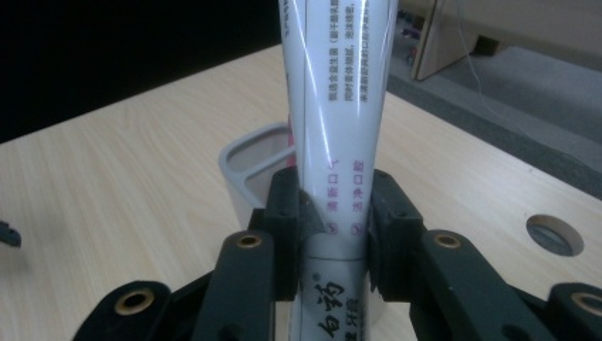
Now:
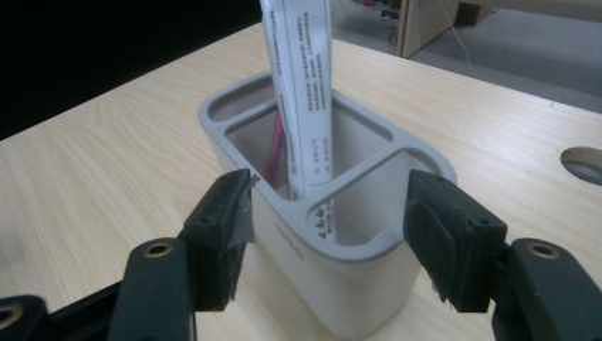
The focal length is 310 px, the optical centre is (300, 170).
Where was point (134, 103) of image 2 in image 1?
[159, 110]
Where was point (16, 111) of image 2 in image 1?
[53, 103]
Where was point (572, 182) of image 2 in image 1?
[531, 246]
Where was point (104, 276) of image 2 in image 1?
[122, 273]
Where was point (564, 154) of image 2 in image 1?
[531, 218]
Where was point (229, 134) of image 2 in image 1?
[248, 181]
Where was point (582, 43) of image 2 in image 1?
[594, 89]
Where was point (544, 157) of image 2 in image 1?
[513, 219]
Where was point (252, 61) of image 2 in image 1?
[270, 85]
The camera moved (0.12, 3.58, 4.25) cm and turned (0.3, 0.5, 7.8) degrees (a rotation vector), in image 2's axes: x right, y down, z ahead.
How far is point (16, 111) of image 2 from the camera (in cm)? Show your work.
Same point in image 1: (53, 103)
Lens distortion: small
Corrected for the turn = (53, 103) rotated by (-0.3, -0.5, -7.8) degrees = (42, 139)
Shift in y = 139 - 111 = 28 px
Pixels from centre = 139 - 170 = -31 px
Depth = (focal length · move down - pixels from centre · move ahead) / shift = (310 · 3.58 - (-31) · 4.25) / 28 = (1109.8 - (-131.75)) / 28 = 1241.55 / 28 = 44.3 cm
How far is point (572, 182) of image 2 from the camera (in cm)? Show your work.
Same point in image 1: (531, 246)
Lens distortion: small
Corrected for the turn = (531, 246) rotated by (-0.3, -0.5, -7.8) degrees = (535, 216)
Shift in x = 535 - 572 = -37 px
Pixels from centre = 535 - 300 = 235 px
Depth = (focal length · move right - pixels from centre · move ahead) / shift = (310 · 0.12 - 235 · 4.25) / (-37) = (37.2 - 998.75) / (-37) = -961.55 / (-37) = 26.0 cm
